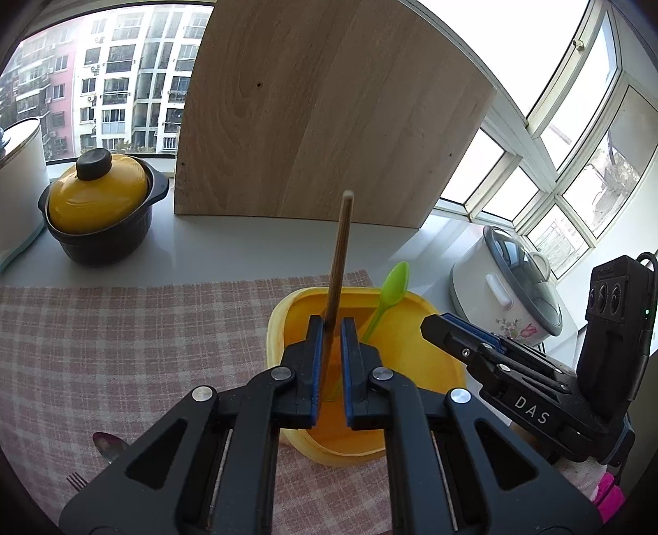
Going straight from the yellow container located at column 418, row 346 to the checked cloth located at column 123, row 329 covers 301 millimeters.
The depth of the checked cloth located at column 123, row 329 is 196 millimeters.
The yellow container located at column 418, row 346 lies at roughly 209 millimeters from the camera.
From the camera's viewpoint, the closer of pixel column 478, row 181 and pixel column 346, row 304 is pixel column 346, row 304.
Pixel column 151, row 331 lies at roughly 213 millimeters from the camera.
Looking at pixel column 317, row 298 and pixel column 247, row 254, what sits nearer the lens is pixel column 317, row 298.
As the crow flies, pixel column 247, row 254 to pixel column 317, row 298 is 205 millimeters.
